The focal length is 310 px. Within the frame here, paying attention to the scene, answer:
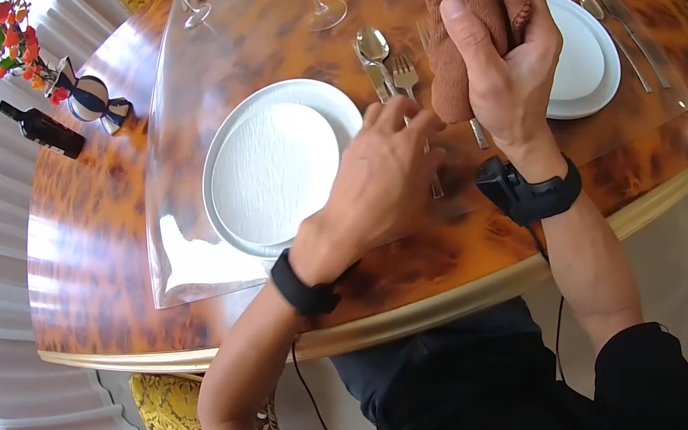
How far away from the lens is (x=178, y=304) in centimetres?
40.4

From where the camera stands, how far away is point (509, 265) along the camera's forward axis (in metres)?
0.292

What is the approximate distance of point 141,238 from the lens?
45.9 cm

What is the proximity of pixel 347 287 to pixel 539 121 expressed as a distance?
0.824 ft

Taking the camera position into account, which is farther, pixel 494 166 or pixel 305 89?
pixel 305 89

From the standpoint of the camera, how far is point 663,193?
0.239 m

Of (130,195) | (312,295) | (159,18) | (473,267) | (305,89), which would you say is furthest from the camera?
(159,18)

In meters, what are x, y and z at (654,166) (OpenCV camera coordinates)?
(0.386, -0.048, 0.240)

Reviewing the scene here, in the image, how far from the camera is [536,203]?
213 millimetres

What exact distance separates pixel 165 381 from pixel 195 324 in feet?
2.036

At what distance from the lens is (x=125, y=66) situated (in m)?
1.975

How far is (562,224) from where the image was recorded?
0.225 m

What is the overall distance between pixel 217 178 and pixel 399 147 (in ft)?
0.839

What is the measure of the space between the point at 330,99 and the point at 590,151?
1.065 ft

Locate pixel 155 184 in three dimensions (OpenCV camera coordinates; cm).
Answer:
(-32.6, -4.3, 46.4)

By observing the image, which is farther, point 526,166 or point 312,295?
point 312,295

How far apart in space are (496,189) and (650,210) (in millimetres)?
244

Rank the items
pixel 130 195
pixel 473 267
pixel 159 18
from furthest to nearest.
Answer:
pixel 159 18 → pixel 130 195 → pixel 473 267

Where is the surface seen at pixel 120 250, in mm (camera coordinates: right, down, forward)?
(-419, 77, 472)

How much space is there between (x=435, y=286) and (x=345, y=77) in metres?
0.287

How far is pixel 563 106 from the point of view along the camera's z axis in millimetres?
266

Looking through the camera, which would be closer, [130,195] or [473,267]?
[473,267]

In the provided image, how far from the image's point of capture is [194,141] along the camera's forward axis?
1.479 feet
